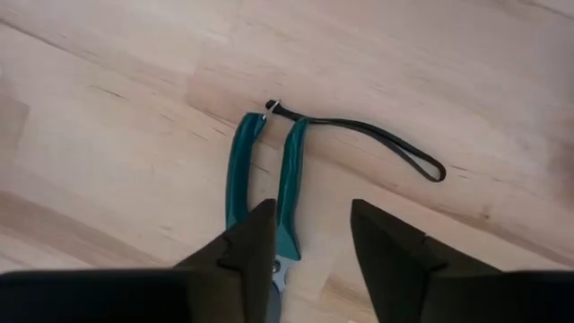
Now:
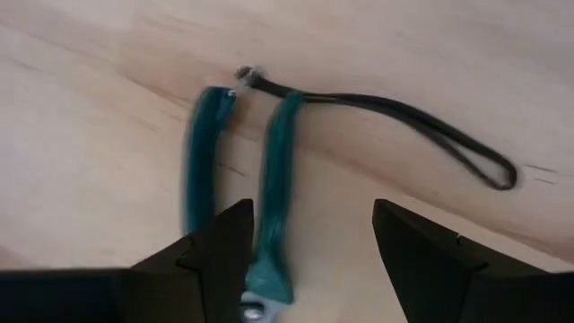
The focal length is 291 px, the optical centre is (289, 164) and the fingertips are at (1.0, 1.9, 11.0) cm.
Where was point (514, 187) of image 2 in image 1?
[443, 180]
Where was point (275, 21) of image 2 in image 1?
[290, 71]
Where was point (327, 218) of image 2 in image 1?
[323, 202]
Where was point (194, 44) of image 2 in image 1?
[236, 84]
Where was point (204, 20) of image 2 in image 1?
[243, 69]
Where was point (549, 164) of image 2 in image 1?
[465, 165]
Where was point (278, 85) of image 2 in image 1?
[292, 112]
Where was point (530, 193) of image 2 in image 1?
[454, 184]
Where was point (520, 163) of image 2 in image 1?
[447, 164]
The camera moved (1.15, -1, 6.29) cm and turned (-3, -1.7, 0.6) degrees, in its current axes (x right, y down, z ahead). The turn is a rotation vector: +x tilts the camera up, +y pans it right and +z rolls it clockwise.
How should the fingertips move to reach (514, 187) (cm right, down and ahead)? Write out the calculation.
In image 1: (443, 180)
Lens distortion: small
Without the rotation = (443, 180) rotated by (3, 1.7, -0.6) degrees = (454, 163)
Disparity in x = 454 - 514 = -60 px
Pixels from centre = 454 - 289 = 165 px
Depth = (focal length * move right - pixels from centre * move ahead) / disparity = (291 * 1.15 - 165 * 6.29) / (-60) = (334.65 - 1037.85) / (-60) = -703.2 / (-60) = 11.7 cm
Right of the camera = (x - centre x) * depth / focal length = (514 - 289) * 11.7 / 291 = 9.0 cm
Down from the camera = (y - centre y) * depth / focal length = (187 - 164) * 11.7 / 291 = 0.9 cm
From the fingertips = (right, down, depth) - fingertips = (9.0, 0.9, 11.7) - (1.0, 1.9, 11.0) = (8.0, -1.0, 0.7) cm
Between the fingers? no
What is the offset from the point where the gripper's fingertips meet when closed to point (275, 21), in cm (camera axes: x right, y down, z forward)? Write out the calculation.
In image 1: (290, 71)
Lens distortion: small
Without the rotation = (290, 71) rotated by (3, 1.7, -0.6) degrees = (298, 54)
Disparity in y = 54 - 21 = 33 px
Pixels from centre = 54 - 164 = -110 px
Depth = (focal length * move down - pixels from centre * move ahead) / disparity = (291 * (-1) - (-110) * 6.29) / 33 = (-291 - (-691.9)) / 33 = 400.9 / 33 = 12.1 cm
Right of the camera = (x - centre x) * depth / focal length = (275 - 289) * 12.1 / 291 = -0.6 cm
Down from the camera = (y - centre y) * depth / focal length = (21 - 164) * 12.1 / 291 = -5.9 cm
From the fingertips = (right, down, depth) - fingertips = (-0.6, -5.9, 12.1) - (1.0, 1.9, 11.0) = (-1.6, -7.8, 1.1) cm
Between the fingers? no
